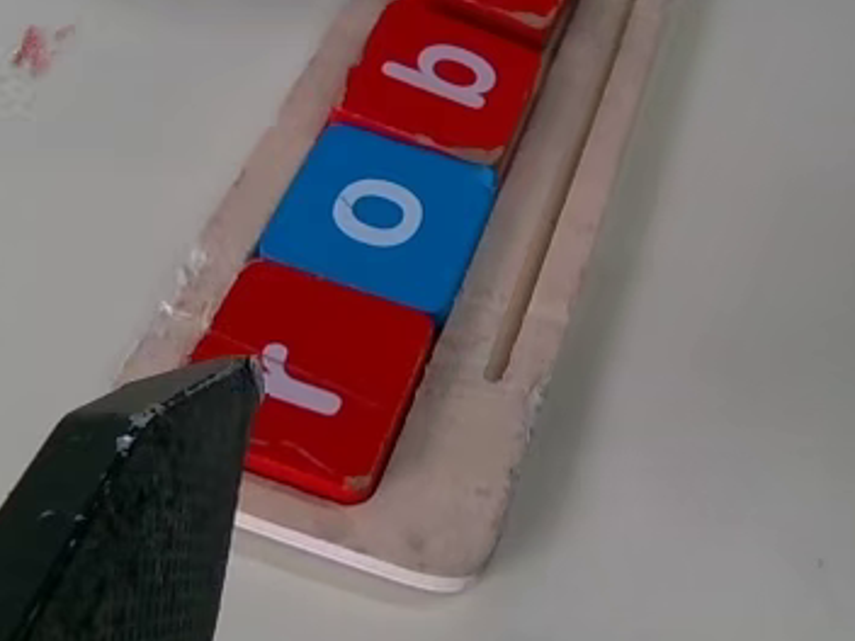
<question>What's the small blue tile's width, in inches? Number only.</question>
<answer>1.2</answer>
<question>The wooden tray and the small blue tile: which is further from the camera?</question>
<answer>small blue tile</answer>
